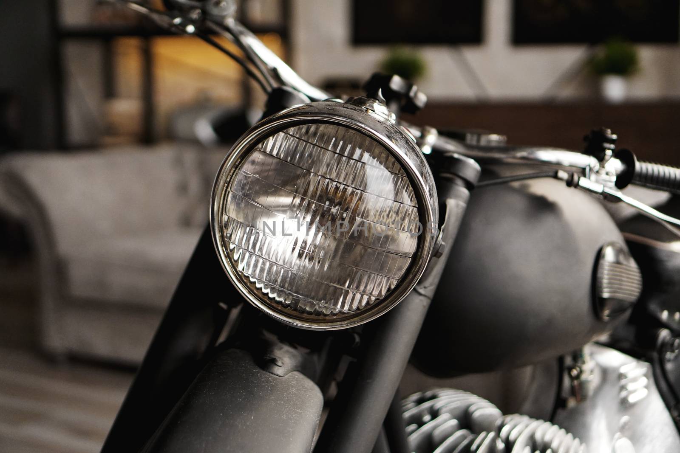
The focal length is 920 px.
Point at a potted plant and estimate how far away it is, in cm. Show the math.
Pixel: (615, 68)
Opposite edges: (610, 102), (618, 39)
Size in pixels = sqrt((618 - 610)**2 + (102 - 39)**2) = 64 px
True size ~ 29.8 cm
Distance = focal length * true size / size in pixels = 920 * 29.8 / 64 = 428.4 cm
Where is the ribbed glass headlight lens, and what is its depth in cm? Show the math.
Pixel: (316, 225)
Opposite edges: (218, 178), (410, 268)
Size in pixels = sqrt((410 - 218)**2 + (268 - 178)**2) = 212 px
True size ~ 17.9 cm
Distance = focal length * true size / size in pixels = 920 * 17.9 / 212 = 77.7 cm
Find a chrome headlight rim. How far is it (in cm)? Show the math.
Pixel: (369, 130)
Opposite edges: (324, 101), (350, 325)
Size in pixels = sqrt((350 - 324)**2 + (325 - 101)**2) = 226 px
True size ~ 18.3 cm
Distance = focal length * true size / size in pixels = 920 * 18.3 / 226 = 74.5 cm
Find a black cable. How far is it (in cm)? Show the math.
Pixel: (515, 178)
Opposite edges: (475, 184), (555, 173)
Size in pixels = sqrt((555 - 475)**2 + (184 - 173)**2) = 81 px
True size ~ 8.0 cm
Distance = focal length * true size / size in pixels = 920 * 8.0 / 81 = 90.9 cm
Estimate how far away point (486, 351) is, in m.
0.924
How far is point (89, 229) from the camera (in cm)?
312.0
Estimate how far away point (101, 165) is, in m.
3.253
